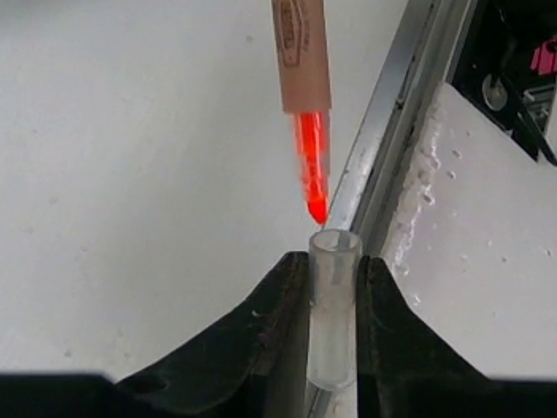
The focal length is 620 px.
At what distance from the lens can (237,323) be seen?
0.101m

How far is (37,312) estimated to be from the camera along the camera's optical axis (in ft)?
0.971

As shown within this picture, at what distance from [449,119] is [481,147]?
0.130 feet

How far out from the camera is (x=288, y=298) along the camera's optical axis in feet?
0.369

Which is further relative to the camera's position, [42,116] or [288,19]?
[42,116]

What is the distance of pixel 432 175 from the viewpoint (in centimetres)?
43.7

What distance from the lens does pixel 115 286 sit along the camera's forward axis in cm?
31.5

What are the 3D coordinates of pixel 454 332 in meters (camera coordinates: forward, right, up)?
(0.441, 0.128, -0.090)

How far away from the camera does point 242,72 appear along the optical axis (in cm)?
35.8

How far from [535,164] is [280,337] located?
1.528ft

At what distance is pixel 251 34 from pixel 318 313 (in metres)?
0.251

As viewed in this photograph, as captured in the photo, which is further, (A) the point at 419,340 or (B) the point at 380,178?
(B) the point at 380,178

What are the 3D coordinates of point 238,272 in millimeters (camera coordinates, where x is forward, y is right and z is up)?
(351, -21, -35)

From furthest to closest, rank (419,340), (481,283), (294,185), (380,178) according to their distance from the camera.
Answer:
(481,283) > (380,178) > (294,185) > (419,340)

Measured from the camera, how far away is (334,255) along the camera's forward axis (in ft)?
0.452

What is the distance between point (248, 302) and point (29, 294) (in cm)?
21.3

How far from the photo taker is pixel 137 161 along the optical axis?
1.062 ft

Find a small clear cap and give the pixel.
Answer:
[332,304]
